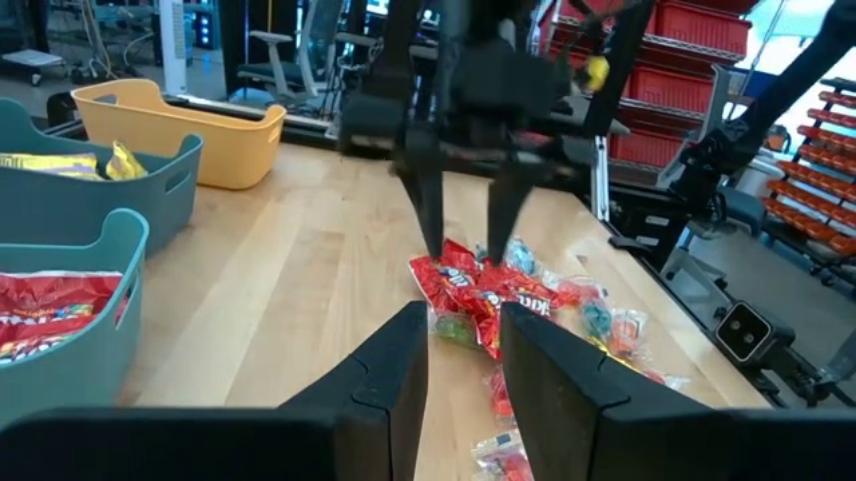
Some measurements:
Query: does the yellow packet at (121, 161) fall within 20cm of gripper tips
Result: no
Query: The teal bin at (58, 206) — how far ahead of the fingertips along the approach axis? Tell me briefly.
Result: 19.6cm more.
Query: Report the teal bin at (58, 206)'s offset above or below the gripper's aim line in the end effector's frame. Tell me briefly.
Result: The gripper should go 2.2cm down.
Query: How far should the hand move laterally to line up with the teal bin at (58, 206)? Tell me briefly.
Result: 27.4cm to the left or so.
